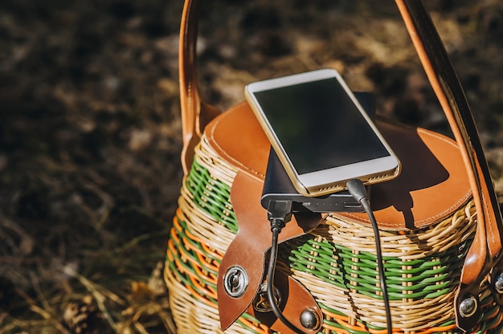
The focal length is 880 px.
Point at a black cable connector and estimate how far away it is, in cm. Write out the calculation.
Position in the image: (279, 213)
Endpoints: (271, 230), (283, 200)
Apparent span = √((283 - 271)² + (230 - 200)²) = 32 px
Physical span ≈ 2.4 cm
Depth = focal length × physical span / apparent span = 880 × 2.4 / 32 = 66.0 cm
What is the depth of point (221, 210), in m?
0.730
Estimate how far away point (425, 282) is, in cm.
66.6
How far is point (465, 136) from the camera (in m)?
0.617
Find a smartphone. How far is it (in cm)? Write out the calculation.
Position in the image: (321, 132)
Endpoints: (255, 82), (385, 180)
Apparent span = √((385 - 255)² + (180 - 82)²) = 163 px
Physical span ≈ 13.0 cm
Depth = focal length × physical span / apparent span = 880 × 13.0 / 163 = 70.2 cm
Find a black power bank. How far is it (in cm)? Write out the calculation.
Position in the image: (310, 203)
Endpoints: (265, 208), (374, 107)
Apparent span = √((374 - 265)² + (208 - 107)²) = 149 px
Physical span ≈ 11.3 cm
Depth = focal length × physical span / apparent span = 880 × 11.3 / 149 = 66.7 cm
